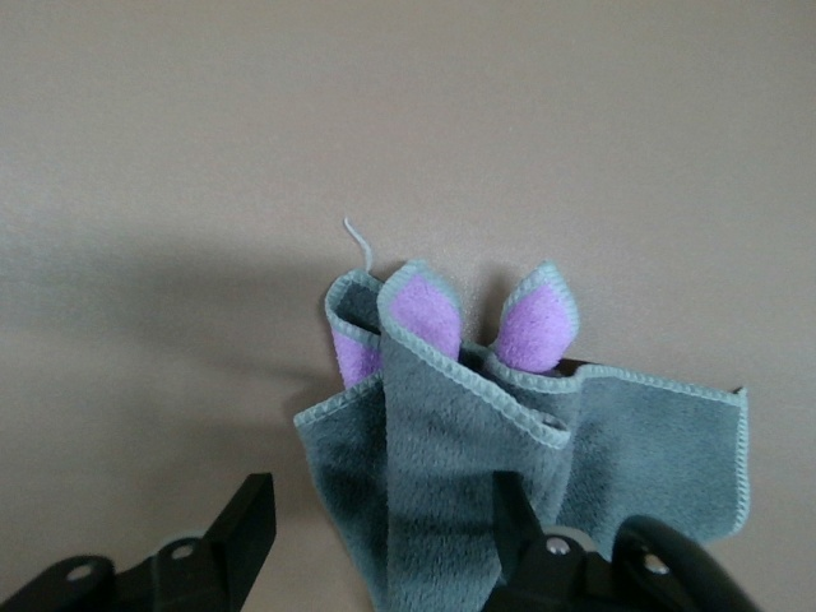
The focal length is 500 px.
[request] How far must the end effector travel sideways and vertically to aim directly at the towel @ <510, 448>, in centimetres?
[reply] 4.1 centimetres right; 1.9 centimetres up
